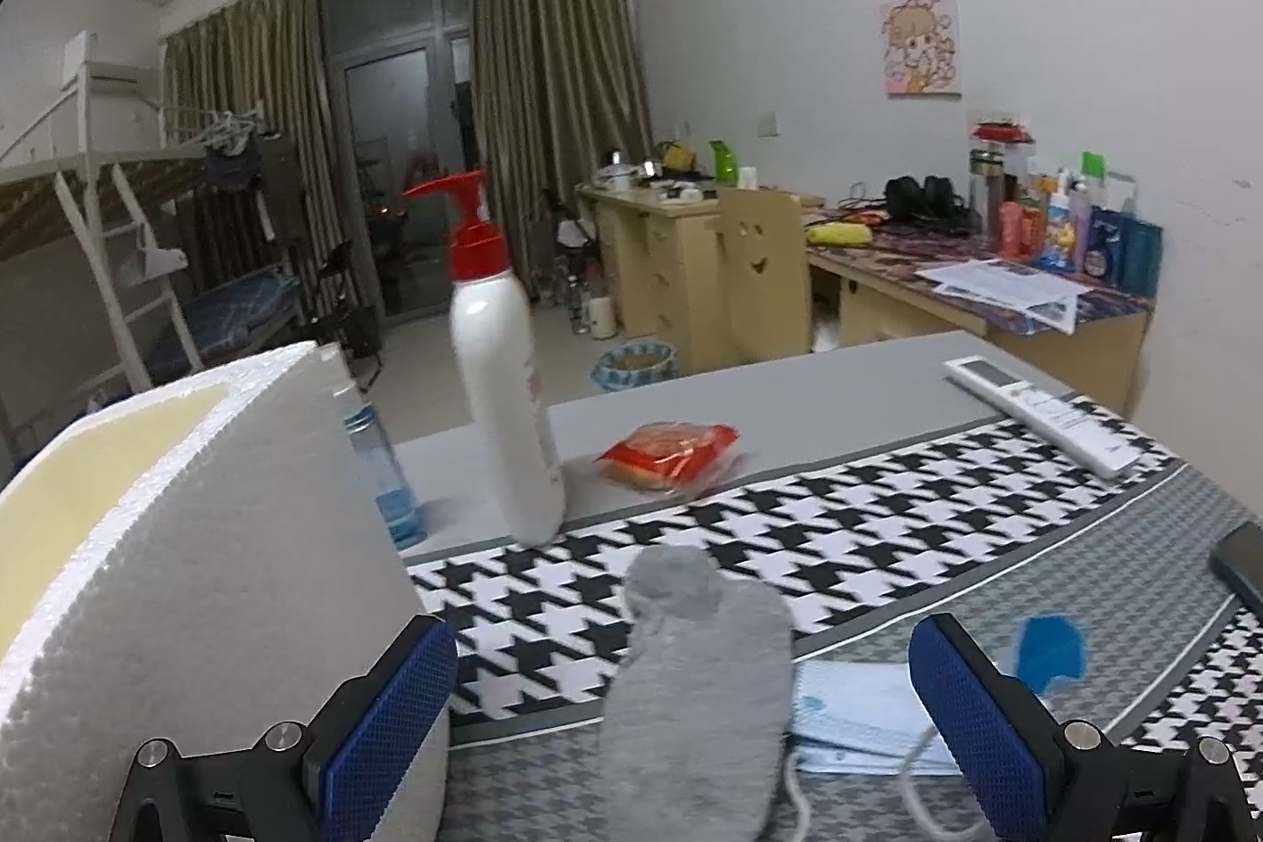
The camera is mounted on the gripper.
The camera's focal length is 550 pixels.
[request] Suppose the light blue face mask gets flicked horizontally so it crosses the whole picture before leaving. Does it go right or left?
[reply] Left.
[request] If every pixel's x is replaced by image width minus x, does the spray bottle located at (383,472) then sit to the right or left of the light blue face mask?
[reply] Right.
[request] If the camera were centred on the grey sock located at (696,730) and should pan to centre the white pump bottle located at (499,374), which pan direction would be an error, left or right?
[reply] Right.
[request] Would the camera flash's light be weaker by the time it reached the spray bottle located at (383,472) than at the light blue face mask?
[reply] Yes.
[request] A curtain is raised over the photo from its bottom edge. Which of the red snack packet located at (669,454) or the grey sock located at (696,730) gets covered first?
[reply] The grey sock.
